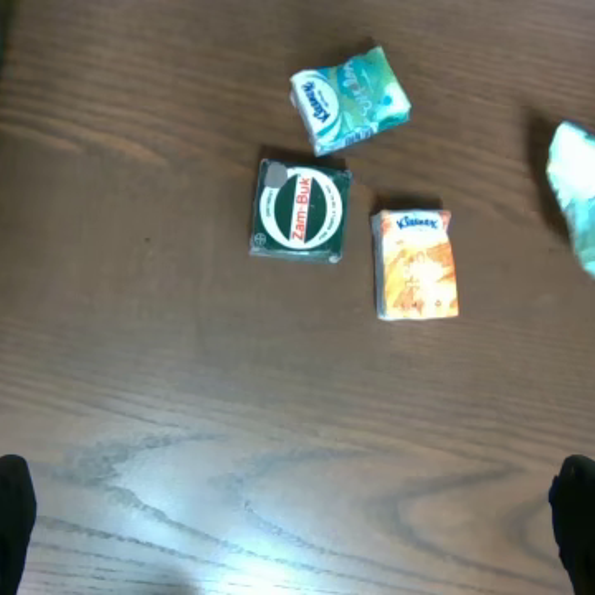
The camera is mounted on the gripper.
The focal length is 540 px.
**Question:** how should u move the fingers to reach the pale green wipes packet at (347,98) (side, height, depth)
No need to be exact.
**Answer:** 2 inches right / 1 inch up / 12 inches forward

